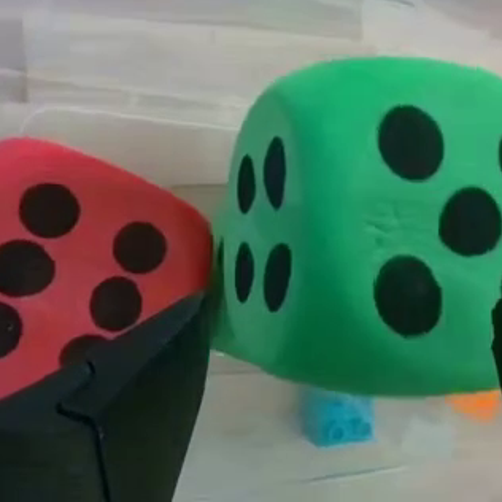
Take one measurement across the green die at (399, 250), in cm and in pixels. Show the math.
Physical span ≈ 7.6 cm
Opposite edges: (397, 394), (403, 59)
Span in the image = √((403 - 397)² + (394 - 59)²) = 335 px
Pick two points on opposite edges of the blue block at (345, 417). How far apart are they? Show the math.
Physical span ≈ 3.6 cm
Opposite edges: (302, 417), (372, 417)
Span in the image = 372 - 302 = 70 px
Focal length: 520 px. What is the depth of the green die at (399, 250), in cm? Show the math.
Depth = focal length · physical span / span in the image = 520 · 7.6 / 335 = 11.8 cm
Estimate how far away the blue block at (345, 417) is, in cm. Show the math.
Depth = focal length · physical span / span in the image = 520 · 3.6 / 70 = 26.7 cm
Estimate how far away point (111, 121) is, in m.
0.24
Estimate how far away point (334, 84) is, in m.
0.12
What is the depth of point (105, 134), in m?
0.24
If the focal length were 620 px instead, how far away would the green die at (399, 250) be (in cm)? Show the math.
Depth = focal length · physical span / span in the image = 620 · 7.6 / 335 = 14.1 cm
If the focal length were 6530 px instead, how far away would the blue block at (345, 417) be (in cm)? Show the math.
Depth = focal length · physical span / span in the image = 6530 · 3.6 / 70 = 335.8 cm
